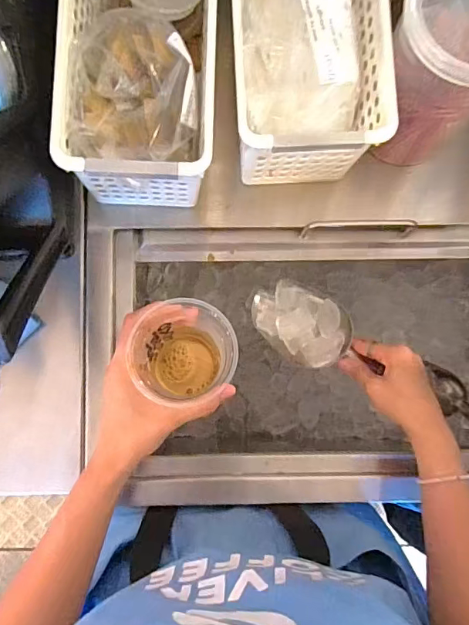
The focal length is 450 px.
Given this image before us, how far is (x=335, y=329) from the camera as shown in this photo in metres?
0.54

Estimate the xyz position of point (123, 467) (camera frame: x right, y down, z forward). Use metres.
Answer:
(-0.093, 0.130, 0.363)

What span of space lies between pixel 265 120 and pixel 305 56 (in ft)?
0.21

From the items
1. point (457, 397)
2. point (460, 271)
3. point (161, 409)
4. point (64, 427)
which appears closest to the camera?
point (161, 409)

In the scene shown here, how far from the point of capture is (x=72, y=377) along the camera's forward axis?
47.2 cm

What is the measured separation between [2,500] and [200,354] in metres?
1.09

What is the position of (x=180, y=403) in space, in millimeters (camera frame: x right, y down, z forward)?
(-47, 78, 378)

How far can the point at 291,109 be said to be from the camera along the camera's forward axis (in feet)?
1.42

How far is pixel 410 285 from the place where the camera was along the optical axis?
0.74 meters

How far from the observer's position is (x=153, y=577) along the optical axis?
1.040 feet

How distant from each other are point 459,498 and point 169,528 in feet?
0.89

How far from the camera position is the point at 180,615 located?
22.8cm

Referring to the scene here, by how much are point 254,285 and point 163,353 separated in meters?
0.34

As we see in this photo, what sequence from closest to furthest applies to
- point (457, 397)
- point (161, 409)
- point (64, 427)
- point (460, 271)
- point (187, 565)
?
1. point (187, 565)
2. point (161, 409)
3. point (64, 427)
4. point (457, 397)
5. point (460, 271)

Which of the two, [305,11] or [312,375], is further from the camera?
[312,375]

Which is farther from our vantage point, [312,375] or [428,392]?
[312,375]

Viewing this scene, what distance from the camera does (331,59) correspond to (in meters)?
0.39

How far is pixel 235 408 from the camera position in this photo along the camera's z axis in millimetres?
799

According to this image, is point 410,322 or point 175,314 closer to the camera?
point 175,314

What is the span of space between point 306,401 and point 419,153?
42.4 cm

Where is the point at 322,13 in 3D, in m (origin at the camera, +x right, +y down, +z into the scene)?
(0.070, -0.244, 0.394)

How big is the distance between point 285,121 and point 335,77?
2.32 inches

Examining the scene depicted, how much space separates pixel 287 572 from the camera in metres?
0.29
